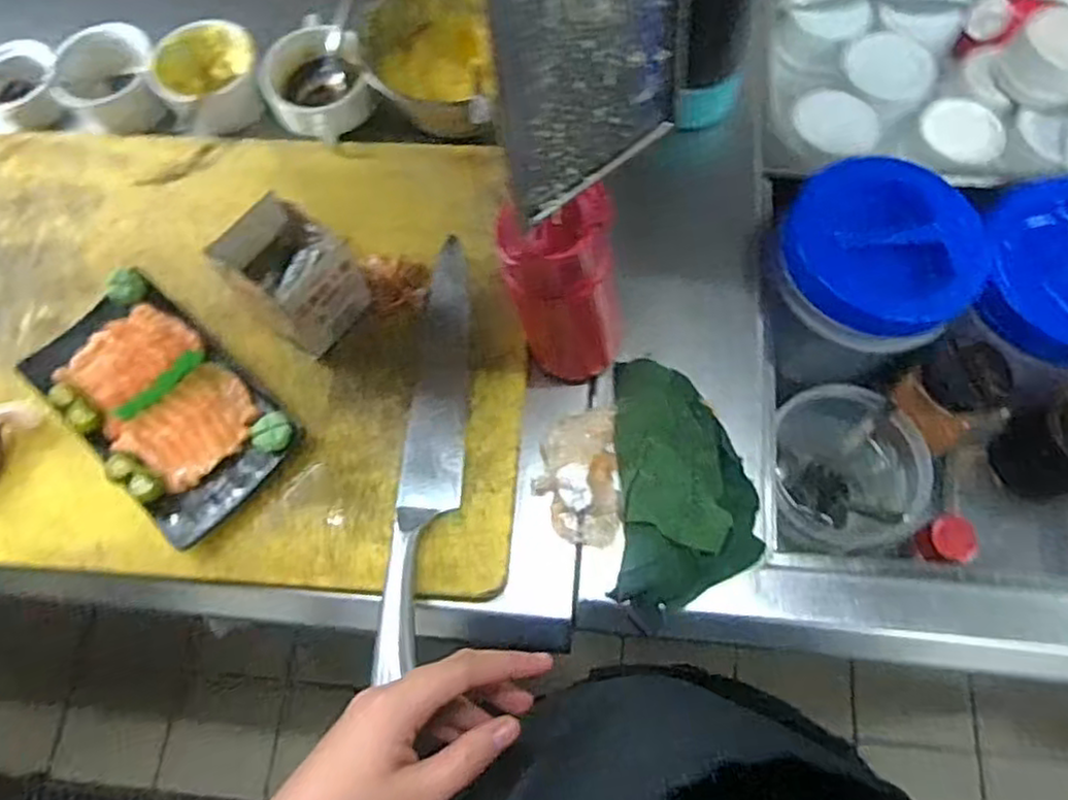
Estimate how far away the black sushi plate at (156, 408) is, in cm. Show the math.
Edge pixels: (79, 319), (249, 499)
Actual span across the view ≈ 19.2 cm
Span in pixels = √((249 - 79)² + (499 - 319)²) = 248 px
Focal length ≈ 720 px
Depth = focal length · actual span / span in pixels = 720 · 19.2 / 248 = 55.7 cm
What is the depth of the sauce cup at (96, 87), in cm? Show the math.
Edge pixels: (50, 94), (156, 94)
Actual span across the view ≈ 10.2 cm
Span in pixels = 156 - 50 = 106 px
Depth = focal length · actual span / span in pixels = 720 · 10.2 / 106 = 69.3 cm
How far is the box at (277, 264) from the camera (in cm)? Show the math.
Edge pixels: (242, 214), (349, 330)
Actual span across the view ≈ 12.3 cm
Span in pixels = √((349 - 242)² + (330 - 214)²) = 158 px
Depth = focal length · actual span / span in pixels = 720 · 12.3 / 158 = 56.1 cm
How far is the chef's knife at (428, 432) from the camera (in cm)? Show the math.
Edge pixels: (461, 243), (399, 679)
Actual span across the view ≈ 33.7 cm
Span in pixels = √((461 - 399)² + (679 - 243)²) = 440 px
Depth = focal length · actual span / span in pixels = 720 · 33.7 / 440 = 55.1 cm
